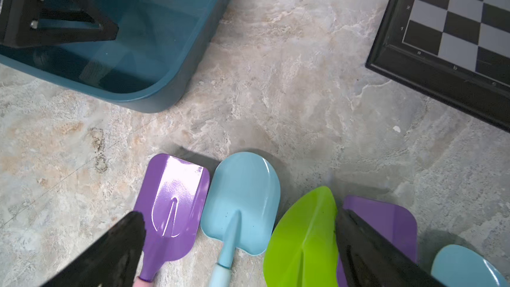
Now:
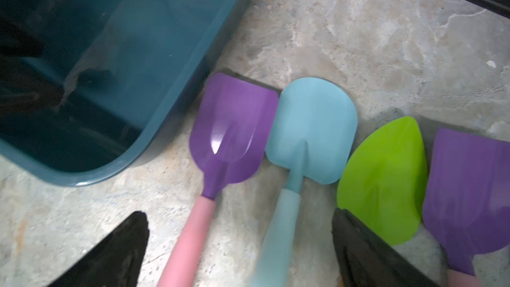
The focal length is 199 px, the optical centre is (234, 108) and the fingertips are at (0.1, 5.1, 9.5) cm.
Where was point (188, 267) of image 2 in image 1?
out of view
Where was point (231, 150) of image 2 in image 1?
[171, 226]
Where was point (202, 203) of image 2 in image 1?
[139, 285]
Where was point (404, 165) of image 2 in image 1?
[323, 232]
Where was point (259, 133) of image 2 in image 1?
[196, 210]
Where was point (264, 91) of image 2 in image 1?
[200, 170]
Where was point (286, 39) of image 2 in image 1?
[226, 112]
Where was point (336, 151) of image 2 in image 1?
[264, 221]
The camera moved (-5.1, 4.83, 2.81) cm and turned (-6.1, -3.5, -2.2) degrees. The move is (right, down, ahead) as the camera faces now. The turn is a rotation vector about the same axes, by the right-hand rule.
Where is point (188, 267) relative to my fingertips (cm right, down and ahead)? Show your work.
Same point in image 1: out of view, so can't triangulate
Estimated depth ≈ 14.6 cm
Right of the camera ≈ -3.4 cm
Down from the camera ≈ 10.9 cm
From the fingertips = (right, down, depth) - fingertips = (-3.4, 10.9, 14.6) - (0.1, 5.1, 9.5) = (-3.5, 5.8, 5.1) cm
If I closed now, would that point be between the fingertips? no
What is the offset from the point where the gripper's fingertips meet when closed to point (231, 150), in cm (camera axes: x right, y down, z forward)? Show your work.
Same point in image 1: (171, 226)
Lens distortion: small
Corrected for the turn = (171, 226) rotated by (6.1, 3.5, 2.2) degrees = (183, 195)
Parallax in x = 183 - 231 = -48 px
Pixels from centre = 183 - 234 = -51 px
Depth = (focal length * move right - pixels from centre * move ahead) / parallax = (199 * (-5.1) - (-51) * 2.81) / (-48) = (-1014.9 - (-143.31)) / (-48) = -871.59 / (-48) = 18.2 cm
Right of the camera ≈ -0.2 cm
Down from the camera ≈ 3.6 cm
From the fingertips = (right, down, depth) - fingertips = (-0.2, 3.6, 18.2) - (0.1, 5.1, 9.5) = (-0.3, -1.5, 8.7) cm
If I closed now, would that point be between the fingertips? no
